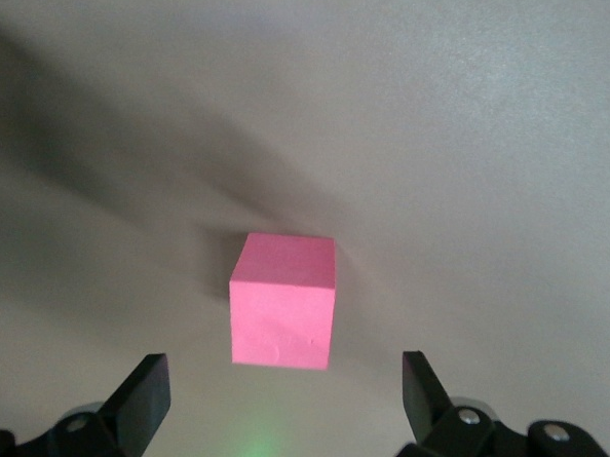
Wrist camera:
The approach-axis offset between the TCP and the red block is 5.9 centimetres.
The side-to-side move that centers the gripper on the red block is 0.5 centimetres left.
